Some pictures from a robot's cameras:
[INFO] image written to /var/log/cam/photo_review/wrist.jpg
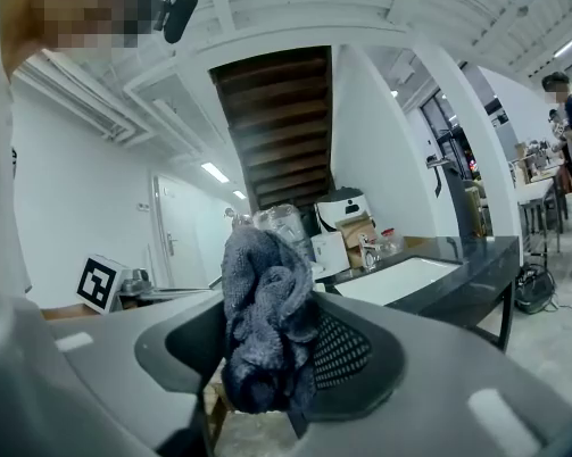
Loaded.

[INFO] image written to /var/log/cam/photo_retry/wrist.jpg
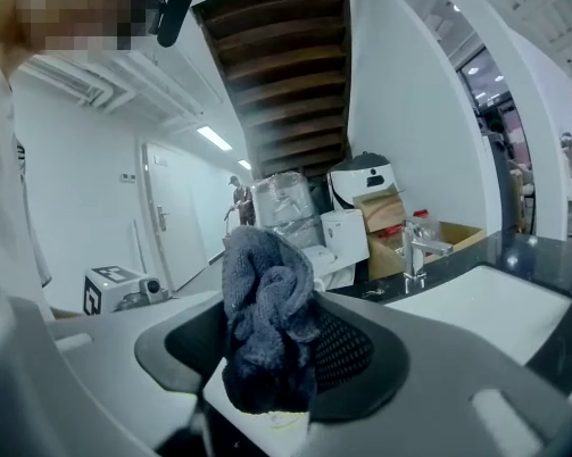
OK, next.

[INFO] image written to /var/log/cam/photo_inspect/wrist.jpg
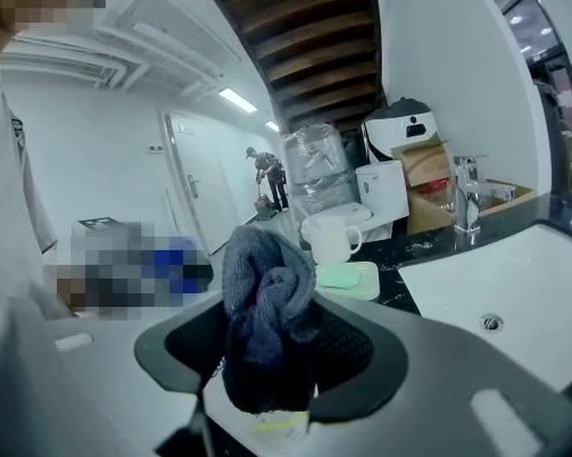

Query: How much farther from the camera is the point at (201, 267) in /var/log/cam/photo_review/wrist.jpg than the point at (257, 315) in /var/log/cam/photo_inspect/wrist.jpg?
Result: 2.78 m
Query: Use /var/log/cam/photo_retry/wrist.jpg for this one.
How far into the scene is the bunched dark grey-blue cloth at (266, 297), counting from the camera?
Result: 0.08 m
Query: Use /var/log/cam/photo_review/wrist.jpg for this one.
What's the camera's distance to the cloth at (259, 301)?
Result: 0.09 m
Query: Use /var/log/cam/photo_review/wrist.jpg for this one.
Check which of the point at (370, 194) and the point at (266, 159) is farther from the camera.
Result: the point at (266, 159)
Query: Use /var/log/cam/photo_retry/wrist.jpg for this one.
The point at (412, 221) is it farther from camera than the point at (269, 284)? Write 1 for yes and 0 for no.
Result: 1
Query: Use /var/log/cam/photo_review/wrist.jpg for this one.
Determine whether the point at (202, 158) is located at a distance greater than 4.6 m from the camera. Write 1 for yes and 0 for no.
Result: 0
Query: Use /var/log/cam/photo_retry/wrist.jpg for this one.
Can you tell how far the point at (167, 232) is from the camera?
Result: 1.97 m
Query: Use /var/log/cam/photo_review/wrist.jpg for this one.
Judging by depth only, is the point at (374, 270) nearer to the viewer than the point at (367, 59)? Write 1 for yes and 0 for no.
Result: 1
